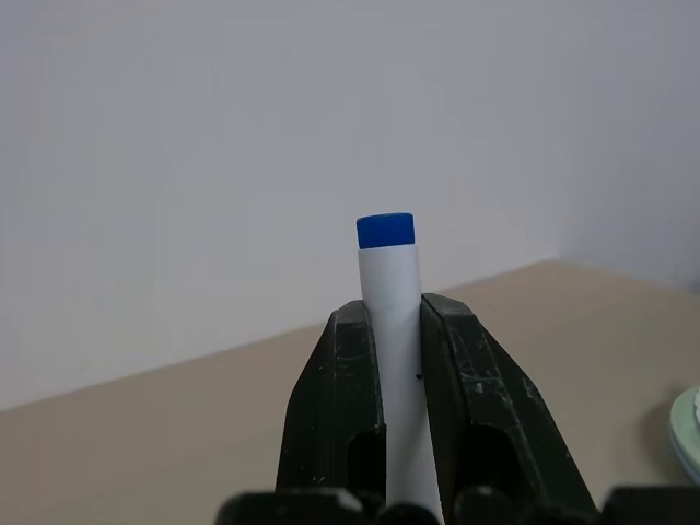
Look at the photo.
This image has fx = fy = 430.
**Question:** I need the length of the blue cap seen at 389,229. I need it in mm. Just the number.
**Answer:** 12

